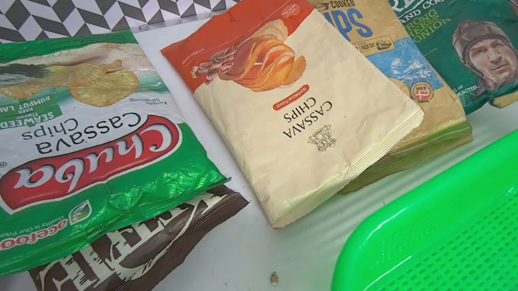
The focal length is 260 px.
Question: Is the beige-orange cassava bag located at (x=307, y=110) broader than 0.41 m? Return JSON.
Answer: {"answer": false}

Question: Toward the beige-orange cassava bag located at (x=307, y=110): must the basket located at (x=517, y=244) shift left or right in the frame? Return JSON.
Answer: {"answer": "left"}

